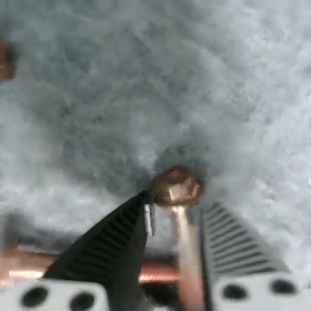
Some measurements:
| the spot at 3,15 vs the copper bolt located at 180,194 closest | The spot at 3,15. |
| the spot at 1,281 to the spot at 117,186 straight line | 5.3 centimetres. |
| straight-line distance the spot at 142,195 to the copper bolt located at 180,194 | 1.5 centimetres. |
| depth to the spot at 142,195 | 11.5 centimetres. |
